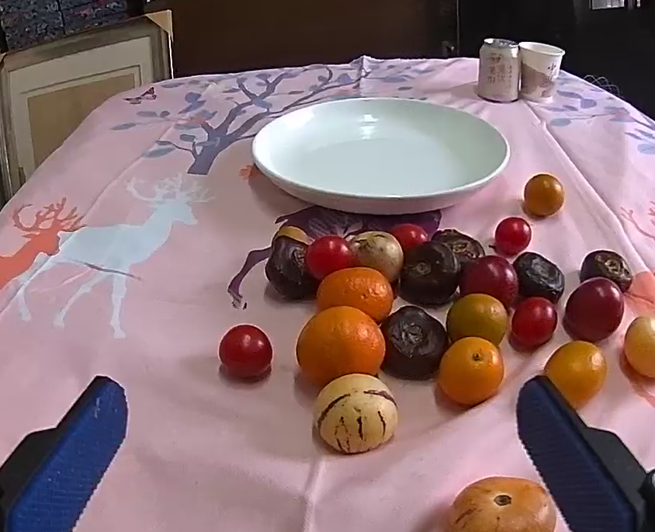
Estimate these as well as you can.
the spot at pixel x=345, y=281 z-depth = 27.9 cm
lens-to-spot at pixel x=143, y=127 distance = 62.3 cm
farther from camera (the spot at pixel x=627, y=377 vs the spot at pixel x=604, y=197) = The spot at pixel x=604, y=197
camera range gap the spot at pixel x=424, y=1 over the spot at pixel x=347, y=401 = 104.2 cm
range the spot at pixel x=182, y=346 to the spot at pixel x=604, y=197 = 40.5 cm
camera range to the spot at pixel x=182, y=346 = 28.9 cm
